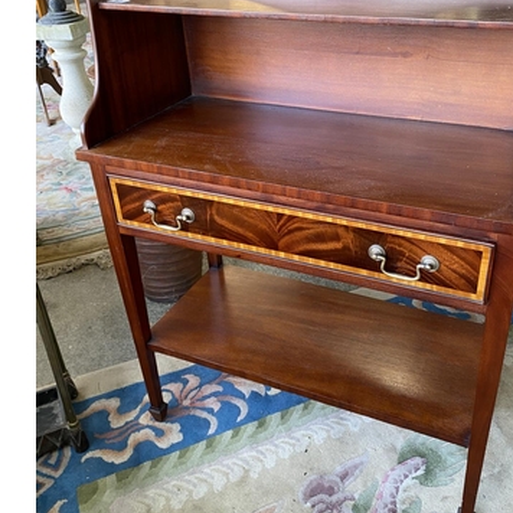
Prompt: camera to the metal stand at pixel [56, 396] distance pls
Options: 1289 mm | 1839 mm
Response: 1839 mm

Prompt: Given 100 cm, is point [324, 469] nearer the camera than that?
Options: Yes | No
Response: No

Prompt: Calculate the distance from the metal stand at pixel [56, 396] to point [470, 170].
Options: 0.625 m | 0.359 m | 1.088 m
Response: 1.088 m

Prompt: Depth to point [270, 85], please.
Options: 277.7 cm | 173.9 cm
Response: 173.9 cm

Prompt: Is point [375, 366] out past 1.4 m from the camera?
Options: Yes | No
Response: Yes

